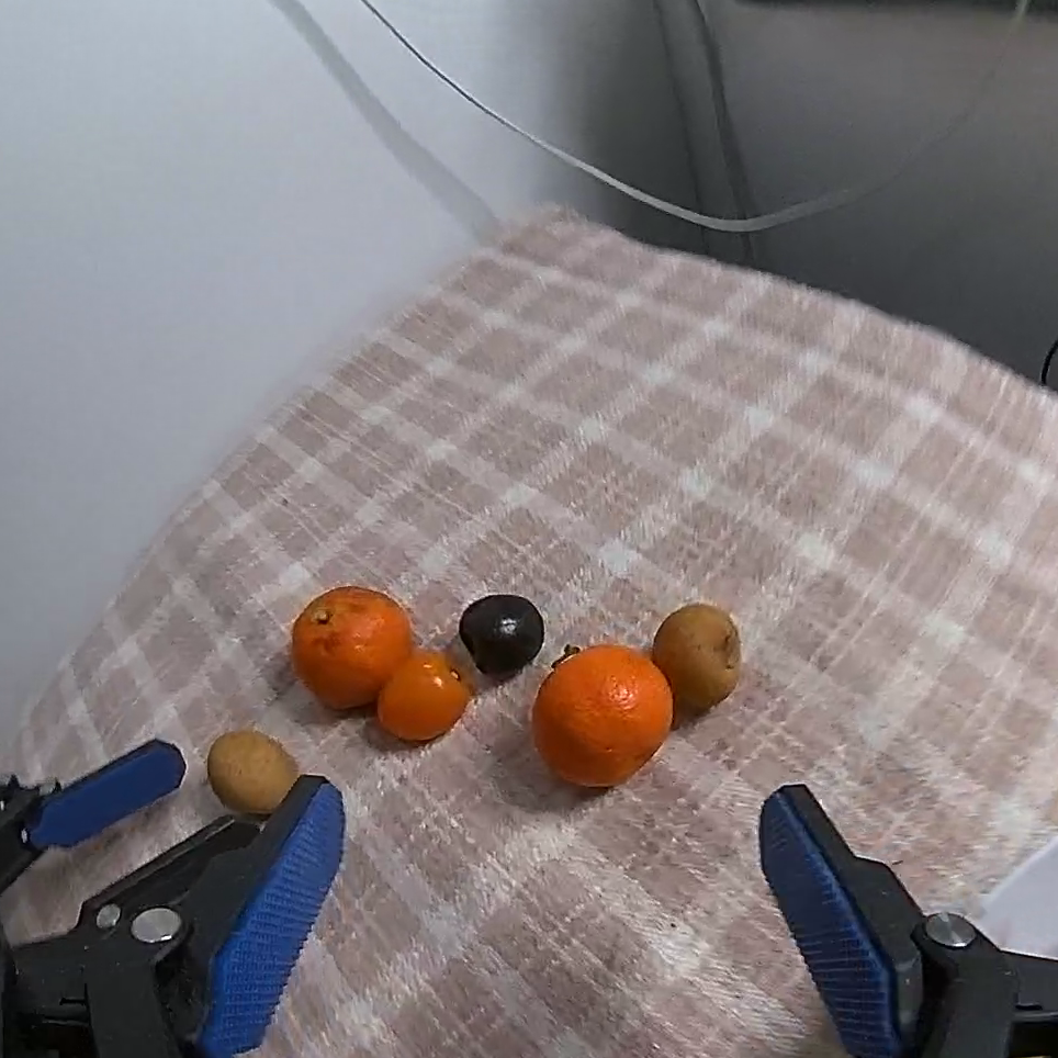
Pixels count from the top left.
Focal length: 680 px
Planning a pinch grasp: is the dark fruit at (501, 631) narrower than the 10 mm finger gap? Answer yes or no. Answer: No
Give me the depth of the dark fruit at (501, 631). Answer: 199 mm
